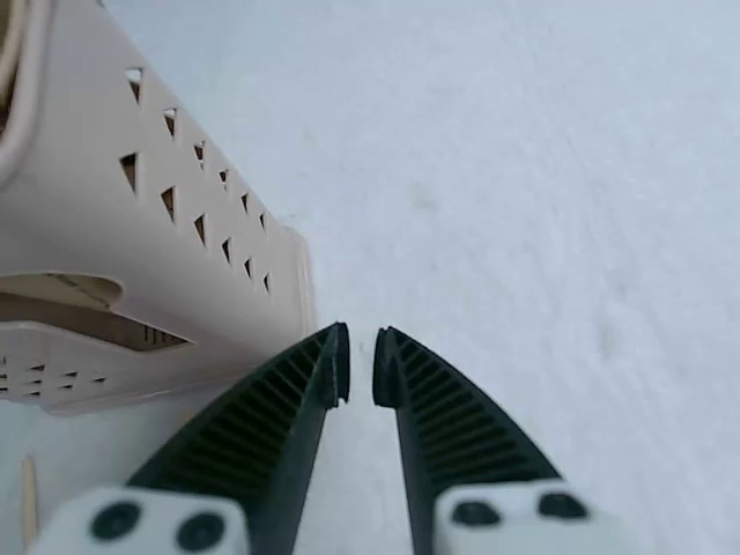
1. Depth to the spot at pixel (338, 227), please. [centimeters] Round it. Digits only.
27
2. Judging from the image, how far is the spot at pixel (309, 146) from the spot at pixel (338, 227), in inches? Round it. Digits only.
2
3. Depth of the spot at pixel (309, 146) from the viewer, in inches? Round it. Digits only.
12
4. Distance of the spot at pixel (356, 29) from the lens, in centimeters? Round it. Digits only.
32
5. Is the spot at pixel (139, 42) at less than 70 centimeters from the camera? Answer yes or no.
Yes.
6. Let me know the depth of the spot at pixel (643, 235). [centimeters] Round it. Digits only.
23
